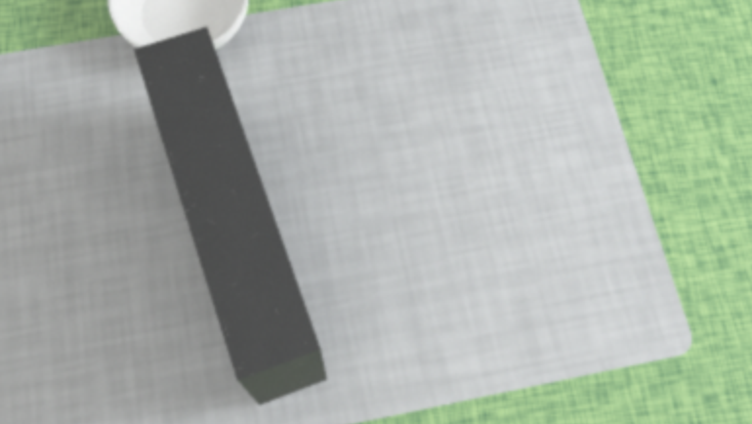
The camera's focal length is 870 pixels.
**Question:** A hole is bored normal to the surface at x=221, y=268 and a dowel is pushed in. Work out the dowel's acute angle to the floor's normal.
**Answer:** 0°

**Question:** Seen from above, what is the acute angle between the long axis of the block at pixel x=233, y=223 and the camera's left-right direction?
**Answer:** 69°

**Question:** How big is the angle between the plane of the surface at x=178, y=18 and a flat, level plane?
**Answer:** 0°

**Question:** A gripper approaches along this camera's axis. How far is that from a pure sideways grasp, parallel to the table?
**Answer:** 71°

